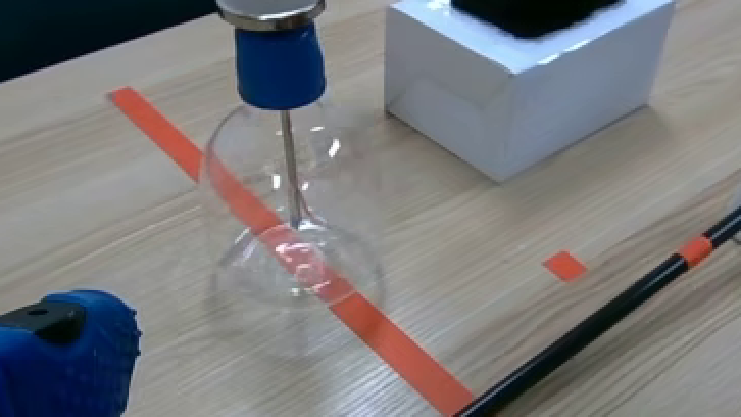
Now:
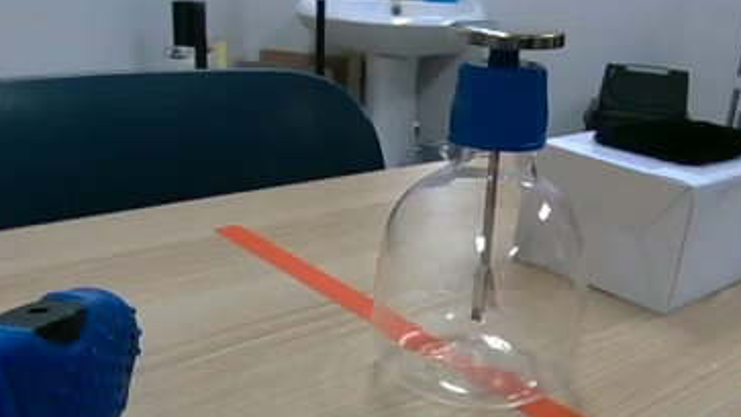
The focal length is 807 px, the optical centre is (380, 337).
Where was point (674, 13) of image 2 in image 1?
out of view
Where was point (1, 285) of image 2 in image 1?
out of view
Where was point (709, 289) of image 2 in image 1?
[554, 149]
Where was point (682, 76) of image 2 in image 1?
out of view
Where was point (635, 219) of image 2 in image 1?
[474, 96]
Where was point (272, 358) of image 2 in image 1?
[134, 260]
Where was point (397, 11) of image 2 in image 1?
out of view
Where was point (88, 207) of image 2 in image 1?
out of view
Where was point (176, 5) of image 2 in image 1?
out of view
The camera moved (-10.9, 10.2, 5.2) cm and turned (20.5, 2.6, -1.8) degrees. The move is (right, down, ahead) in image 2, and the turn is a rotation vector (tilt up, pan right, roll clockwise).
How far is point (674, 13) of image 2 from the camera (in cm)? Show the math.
Same point in image 1: out of view, so can't triangulate
Depth by eye ≈ 241.5 cm
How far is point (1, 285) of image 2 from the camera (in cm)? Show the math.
Same point in image 1: out of view, so can't triangulate
Depth by eye ≈ 43.1 cm
